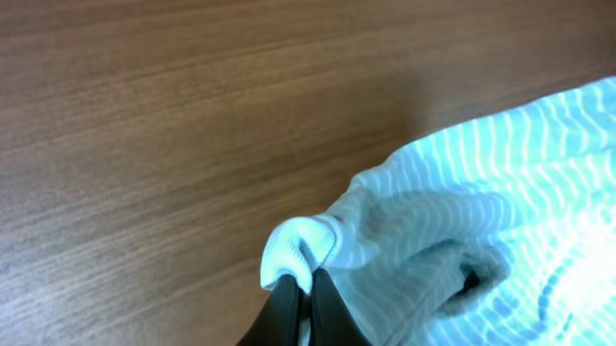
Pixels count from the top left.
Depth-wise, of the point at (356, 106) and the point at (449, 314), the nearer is the point at (449, 314).
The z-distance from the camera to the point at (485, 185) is 193 millimeters.
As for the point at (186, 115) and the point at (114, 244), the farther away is the point at (186, 115).
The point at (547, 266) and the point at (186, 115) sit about 254 millimeters from each other.
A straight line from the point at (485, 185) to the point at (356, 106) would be 102 millimeters long.
